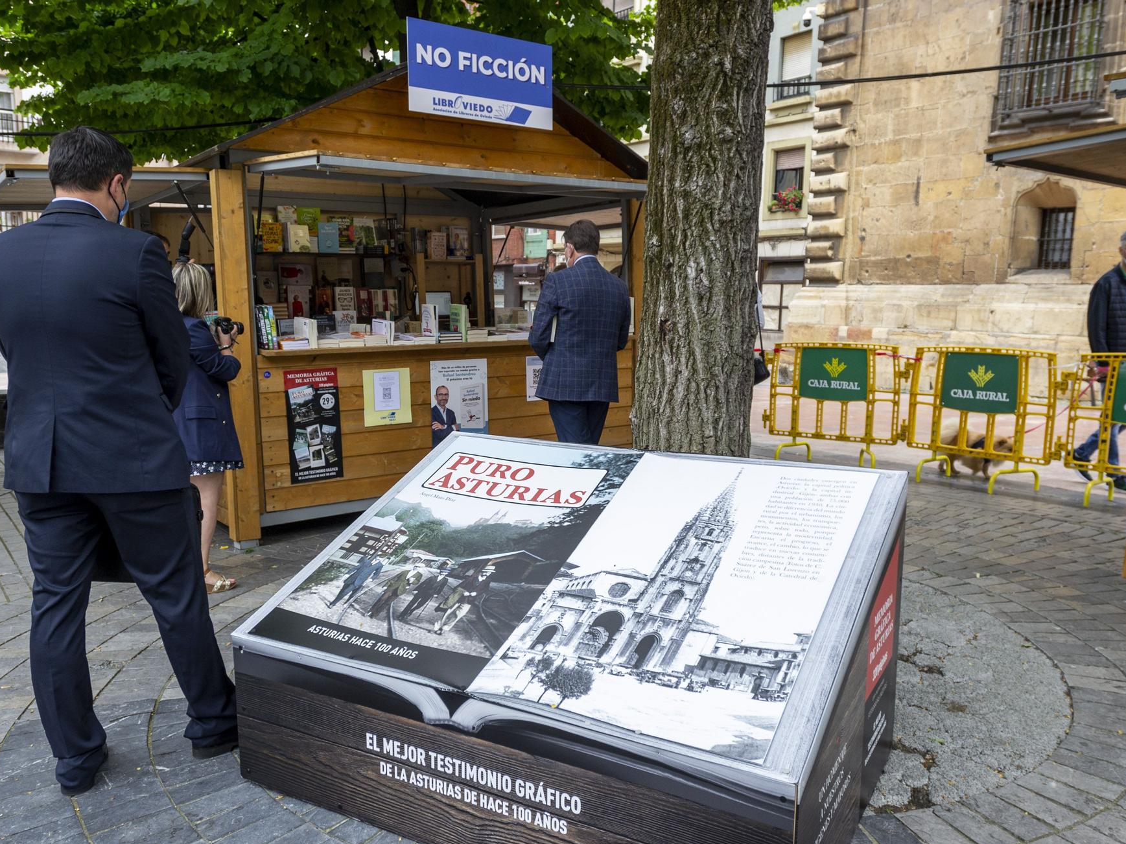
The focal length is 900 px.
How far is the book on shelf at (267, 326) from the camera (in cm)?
596.5
